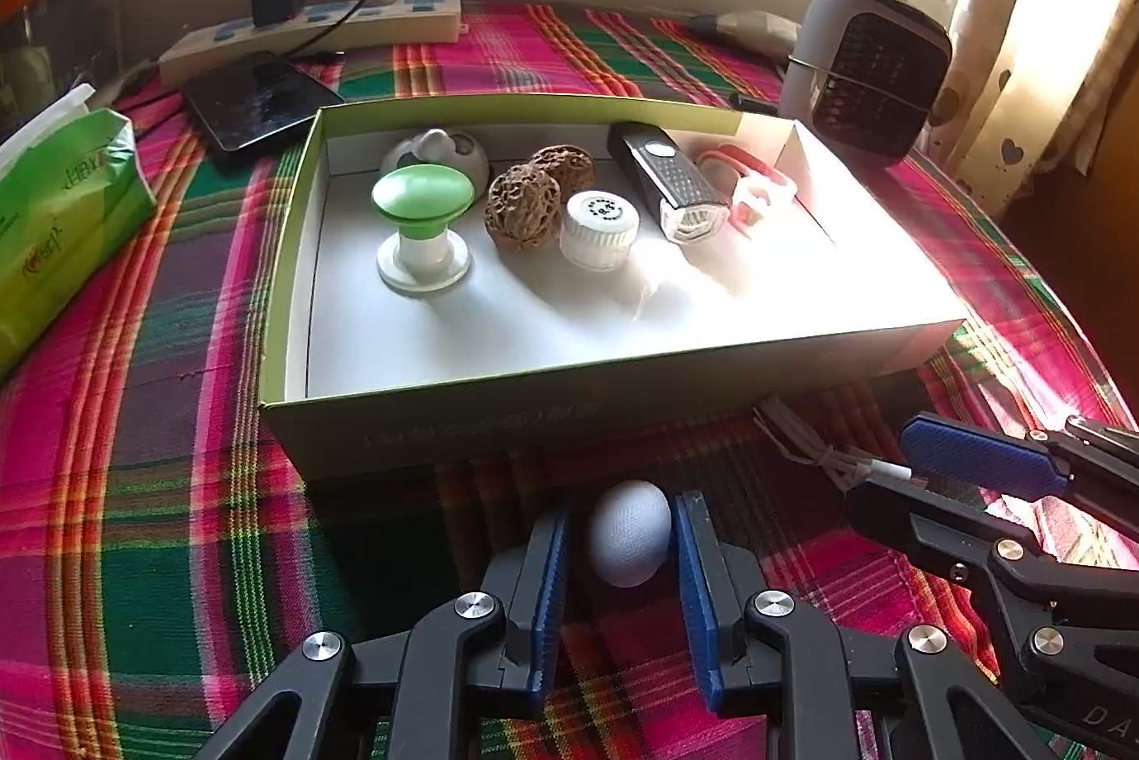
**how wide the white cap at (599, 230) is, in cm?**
2.7 cm.

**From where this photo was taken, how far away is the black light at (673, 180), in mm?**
193 mm.

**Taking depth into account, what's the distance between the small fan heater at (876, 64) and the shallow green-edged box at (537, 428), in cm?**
31.5 cm.

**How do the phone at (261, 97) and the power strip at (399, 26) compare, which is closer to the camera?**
The phone.

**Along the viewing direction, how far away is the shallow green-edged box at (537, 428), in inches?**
5.0 in.

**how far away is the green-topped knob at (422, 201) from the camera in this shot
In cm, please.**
13.9 cm.

